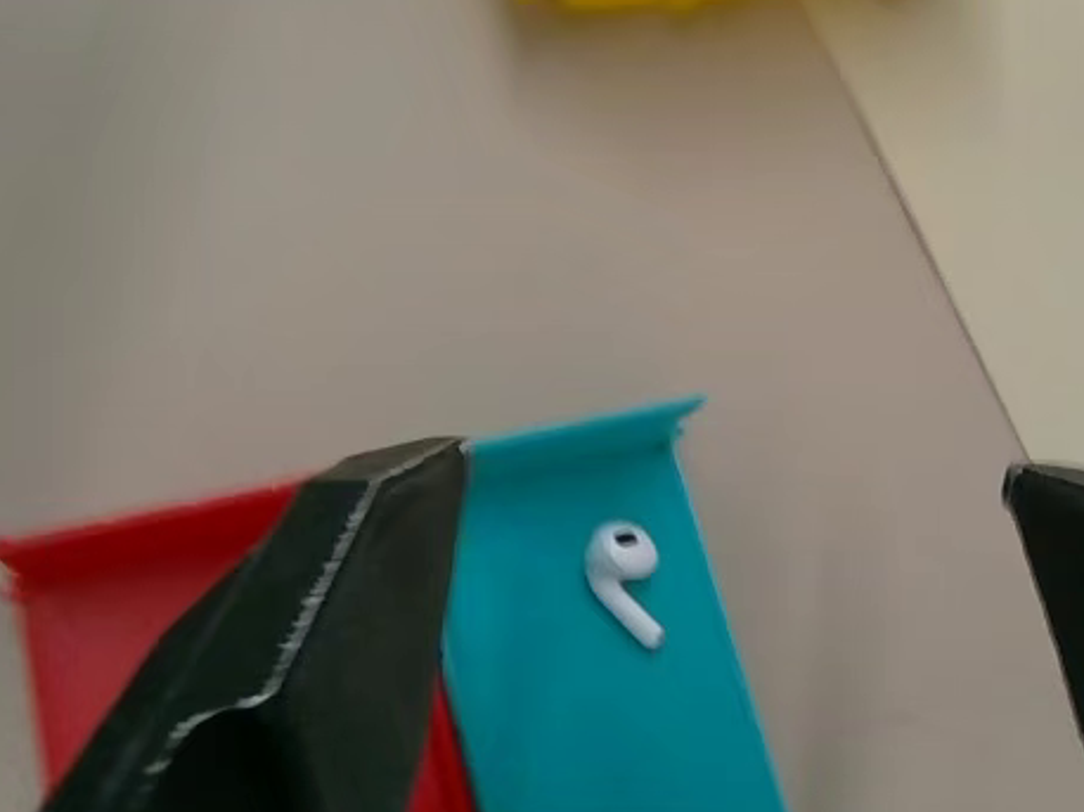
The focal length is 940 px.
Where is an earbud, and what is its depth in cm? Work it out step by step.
Location: (623, 552)
Edge pixels: (617, 523), (627, 631)
Span in the image = sqrt((627 - 617)**2 + (631 - 523)**2) = 108 px
Real span ~ 2.3 cm
Depth = focal length * real span / span in the image = 940 * 2.3 / 108 = 20.0 cm
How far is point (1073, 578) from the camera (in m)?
0.089
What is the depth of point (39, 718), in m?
0.167
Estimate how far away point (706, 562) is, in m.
0.212
